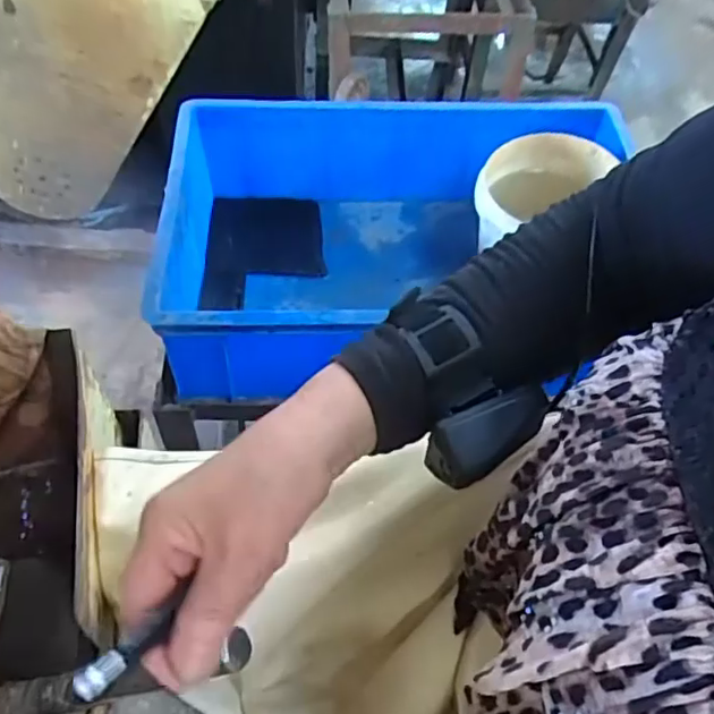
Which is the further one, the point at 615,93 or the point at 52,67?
the point at 615,93

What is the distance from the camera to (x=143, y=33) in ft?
3.636

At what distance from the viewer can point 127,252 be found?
1579 mm

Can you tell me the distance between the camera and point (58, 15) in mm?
1090

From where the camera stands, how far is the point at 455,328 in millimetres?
339

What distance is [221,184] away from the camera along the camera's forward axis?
850mm

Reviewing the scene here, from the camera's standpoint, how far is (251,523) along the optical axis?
288 millimetres

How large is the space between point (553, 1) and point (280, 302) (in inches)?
52.42

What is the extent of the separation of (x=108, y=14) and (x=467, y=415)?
1.053m

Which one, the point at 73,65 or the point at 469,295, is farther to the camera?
the point at 73,65

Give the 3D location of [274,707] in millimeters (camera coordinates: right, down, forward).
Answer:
(-51, 220, 418)

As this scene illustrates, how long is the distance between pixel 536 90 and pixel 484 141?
5.497 ft

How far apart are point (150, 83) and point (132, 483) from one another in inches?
38.44

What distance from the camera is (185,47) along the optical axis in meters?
1.151

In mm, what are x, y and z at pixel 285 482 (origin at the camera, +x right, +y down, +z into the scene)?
(-32, 55, 296)

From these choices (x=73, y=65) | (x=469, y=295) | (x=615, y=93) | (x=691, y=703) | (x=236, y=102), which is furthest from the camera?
(x=615, y=93)

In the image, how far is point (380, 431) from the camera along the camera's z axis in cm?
34.2

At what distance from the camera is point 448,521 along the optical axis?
403 mm

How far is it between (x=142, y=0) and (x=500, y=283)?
979 millimetres

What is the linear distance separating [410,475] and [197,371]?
0.312 metres

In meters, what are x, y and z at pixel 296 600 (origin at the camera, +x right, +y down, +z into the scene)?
(-0.035, 0.141, 0.387)

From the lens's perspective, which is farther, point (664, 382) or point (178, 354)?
point (178, 354)

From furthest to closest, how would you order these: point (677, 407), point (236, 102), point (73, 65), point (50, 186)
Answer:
point (50, 186)
point (73, 65)
point (236, 102)
point (677, 407)
